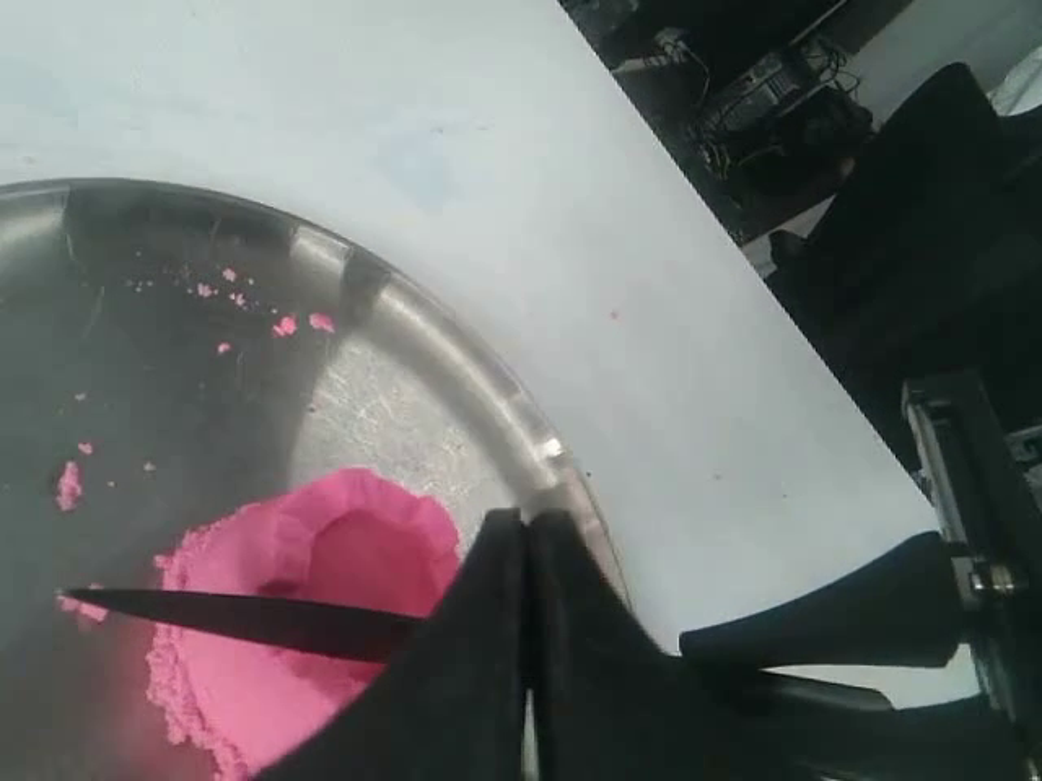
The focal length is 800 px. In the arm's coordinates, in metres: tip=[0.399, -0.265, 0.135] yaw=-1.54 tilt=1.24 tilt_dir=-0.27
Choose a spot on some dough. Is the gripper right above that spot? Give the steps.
Dough: at (269, 684)
Where the gripper would land: (222, 744)
Error right in the picture ≈ 0.002 m
Error up in the picture ≈ 0.010 m
Picture right, in the arm's axes = (cos(yaw), sin(yaw)) = (cos(-1.54), sin(-1.54)) = (0.031, -1.000)
Picture up, in the arm's axes = (-sin(yaw), cos(yaw)) = (1.000, 0.031)
Move = error right × picture right + error up × picture up = 0.002 × (0.031, -1.000) + 0.010 × (1.000, 0.031) = (0.010, -0.002) m
Target = tip + move = (0.399, -0.265) + (0.010, -0.002) = (0.409, -0.267) m
Distance to move = √(0.010² + (-0.002)²) = 0.010 m
Lined up (within 0.02 m)? 0.010 < 0.02, so yes
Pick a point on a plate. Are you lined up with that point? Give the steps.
Plate: at (422, 334)
Where the gripper would land: (222, 744)
Error right in the picture ≈ 0.034 m
Error up in the picture ≈ 0.145 m
Picture right, in the arm's axes = (cos(yaw), sin(yaw)) = (cos(-1.54), sin(-1.54)) = (0.031, -1.000)
Picture up, in the arm's axes = (-sin(yaw), cos(yaw)) = (1.000, 0.031)
Move = error right × picture right + error up × picture up = 0.034 × (0.031, -1.000) + 0.145 × (1.000, 0.031) = (0.146, -0.030) m
Target = tip + move = (0.399, -0.265) + (0.146, -0.030) = (0.545, -0.295) m
Distance to move = √(0.146² + (-0.030)²) = 0.149 m
Lined up (within 0.02 m)? 0.149 ≥ 0.02, so no
